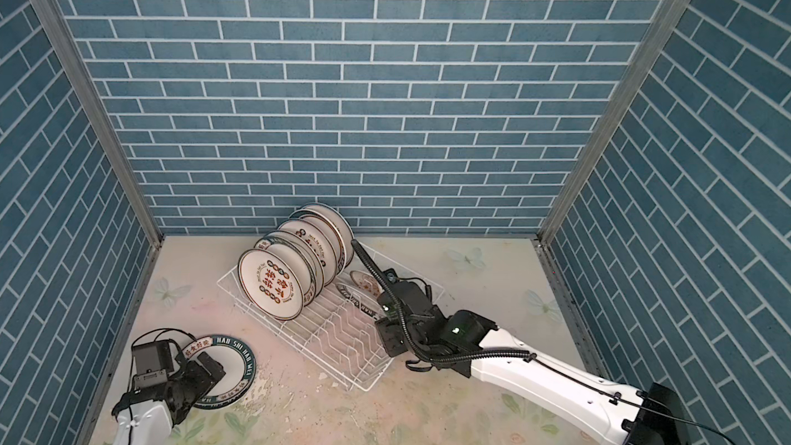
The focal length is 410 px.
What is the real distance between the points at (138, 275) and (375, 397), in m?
0.766
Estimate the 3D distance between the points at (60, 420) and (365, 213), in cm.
88.9
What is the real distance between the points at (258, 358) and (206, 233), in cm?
49.0
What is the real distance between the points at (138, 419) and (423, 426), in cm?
57.1
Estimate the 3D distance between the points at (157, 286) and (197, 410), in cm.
39.4
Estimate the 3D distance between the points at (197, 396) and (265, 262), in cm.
33.7
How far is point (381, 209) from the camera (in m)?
1.205
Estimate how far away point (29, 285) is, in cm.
75.1
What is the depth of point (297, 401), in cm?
91.2
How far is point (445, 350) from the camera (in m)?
0.554
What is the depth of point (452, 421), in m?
0.884
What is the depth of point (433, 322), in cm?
60.2
